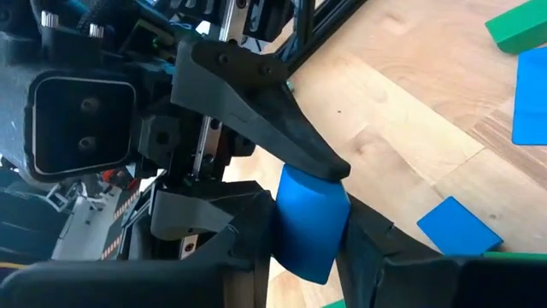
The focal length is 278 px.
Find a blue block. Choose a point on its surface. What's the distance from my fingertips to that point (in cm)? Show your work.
Where the fingertips would meet: at (301, 205), depth ≈ 11.0 cm
Blue block: at (309, 217), depth ≈ 8.3 cm
Forward = object depth − fingertip depth = 8.3 − 11.0 = -2.7 cm
Right of the fingertips ≈ 0.0 cm
Down from the fingertips ≈ -0.1 cm
Distance = √(forward² + right² + down²) = √((-2.7)² + 0.0² + (-0.1)²) = 2.7 cm
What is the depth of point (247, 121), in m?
0.107
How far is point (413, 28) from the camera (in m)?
0.315
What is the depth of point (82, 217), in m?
3.692
